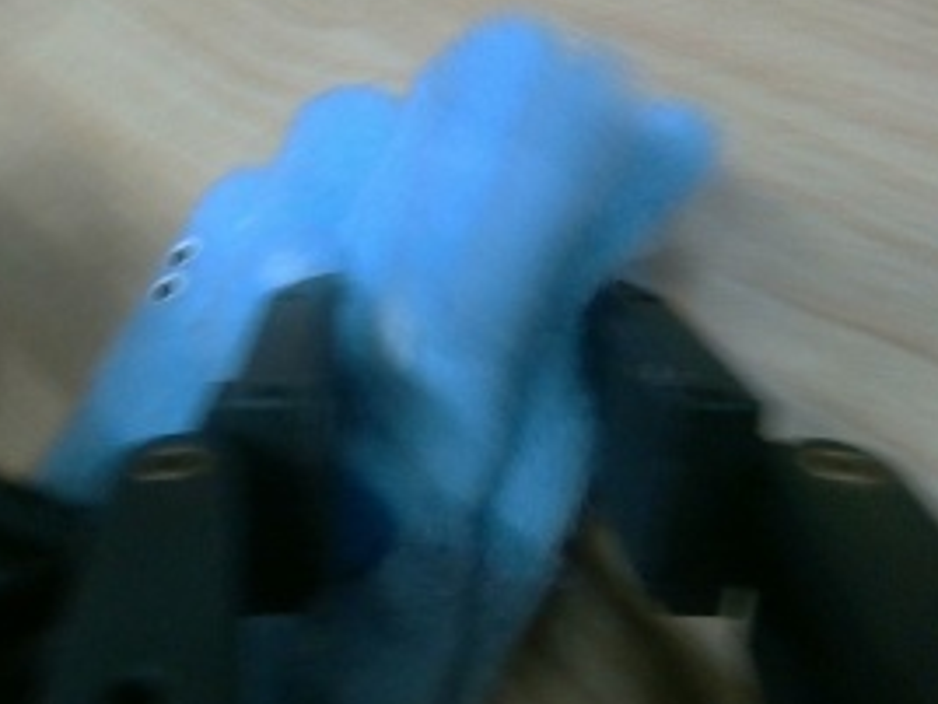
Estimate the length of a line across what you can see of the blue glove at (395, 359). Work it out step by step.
Actual size ≈ 6.3 cm
Edges: (182, 235), (588, 471)
Size in the image = √((588 - 182)² + (471 - 235)²) = 470 px
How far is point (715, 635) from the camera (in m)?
0.093
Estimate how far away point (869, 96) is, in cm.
12.2
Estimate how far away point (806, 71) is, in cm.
12.7
